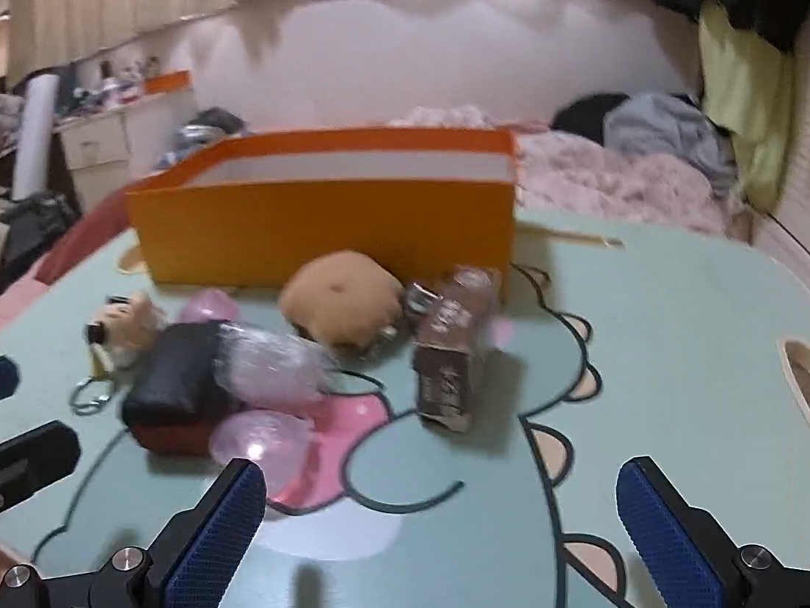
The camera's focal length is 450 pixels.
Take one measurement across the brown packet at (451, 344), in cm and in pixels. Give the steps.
Actual size ≈ 6.3 cm
Edge pixels: (433, 423), (469, 267)
Apparent size = sqrt((469 - 433)^2 + (423 - 267)^2) = 160 px
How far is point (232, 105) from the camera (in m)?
1.44
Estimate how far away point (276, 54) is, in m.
1.31
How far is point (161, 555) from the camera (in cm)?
6.4
